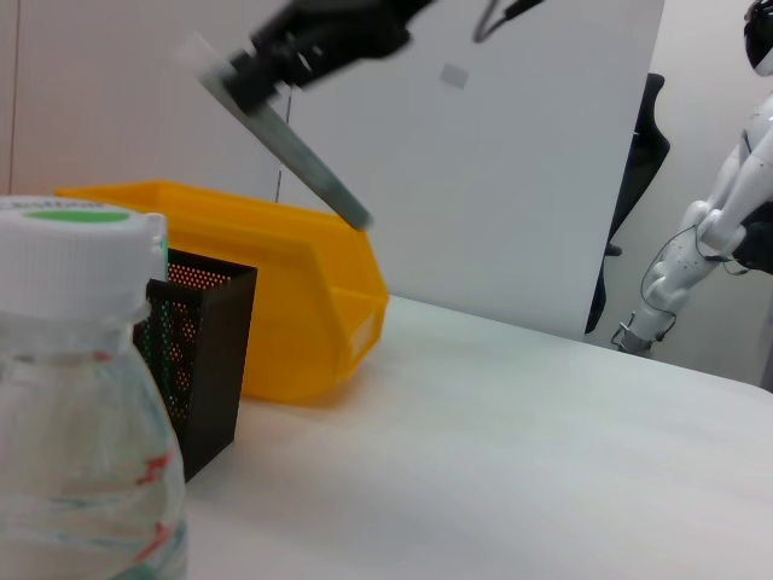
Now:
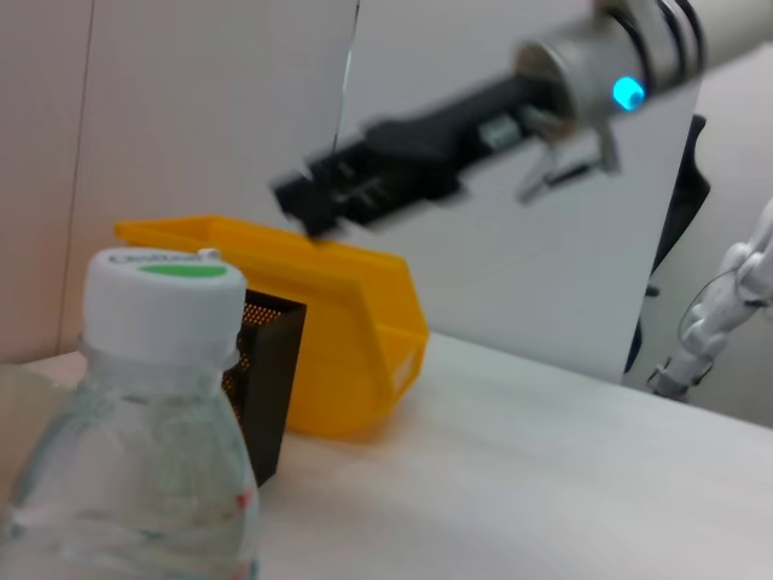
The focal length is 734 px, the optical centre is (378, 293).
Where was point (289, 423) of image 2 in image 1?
[246, 390]
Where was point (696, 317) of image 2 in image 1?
[658, 274]
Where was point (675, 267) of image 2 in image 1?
[636, 226]
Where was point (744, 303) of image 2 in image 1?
[704, 259]
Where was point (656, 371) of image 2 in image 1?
[620, 328]
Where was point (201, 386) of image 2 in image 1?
[107, 341]
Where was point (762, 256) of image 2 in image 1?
[721, 212]
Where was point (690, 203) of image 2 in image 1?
[649, 163]
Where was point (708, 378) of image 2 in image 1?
[671, 334]
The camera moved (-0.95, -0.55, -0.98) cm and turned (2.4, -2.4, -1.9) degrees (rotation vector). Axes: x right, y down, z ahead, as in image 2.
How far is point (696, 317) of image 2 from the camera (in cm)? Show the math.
Same point in image 1: (658, 274)
Lens distortion: small
With the camera's turn undone = (658, 274) rotated by (-2.4, 2.4, 1.9) degrees = (694, 315)
Shift in x = 694 - 696 = -2 px, too small to triangulate
Depth by eye ≈ 183.6 cm
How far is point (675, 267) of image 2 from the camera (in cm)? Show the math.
Same point in image 1: (636, 226)
Lens distortion: small
With the camera's turn undone = (636, 226) rotated by (-2.4, 2.4, 1.9) degrees = (672, 265)
Shift in x = 672 - 675 = -3 px, too small to triangulate
Depth by eye ≈ 235.5 cm
